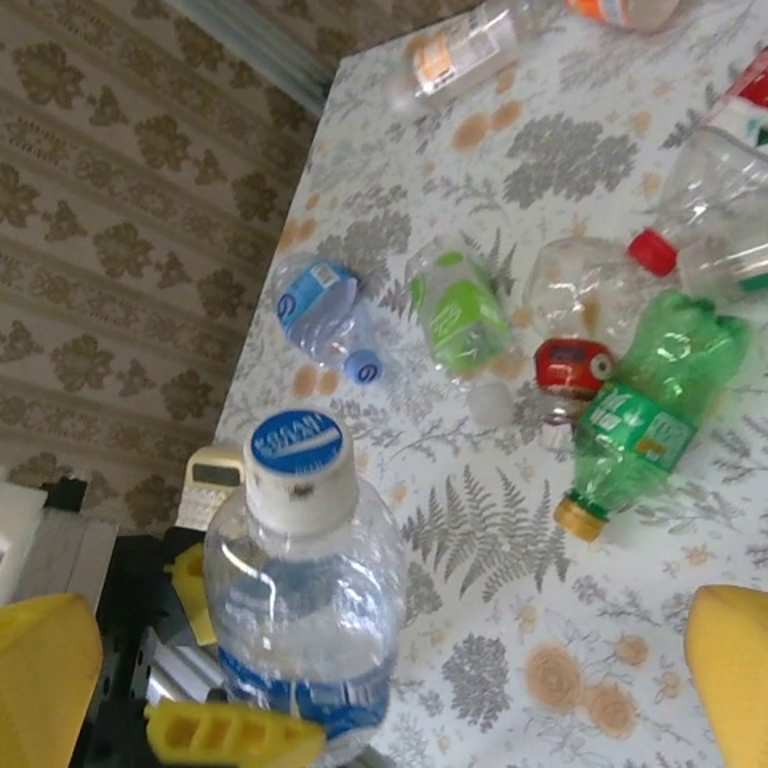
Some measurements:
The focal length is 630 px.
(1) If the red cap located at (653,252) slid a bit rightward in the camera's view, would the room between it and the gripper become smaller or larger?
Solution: larger
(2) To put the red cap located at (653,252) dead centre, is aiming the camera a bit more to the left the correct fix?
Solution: no
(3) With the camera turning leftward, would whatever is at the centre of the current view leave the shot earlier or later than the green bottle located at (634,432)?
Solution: later
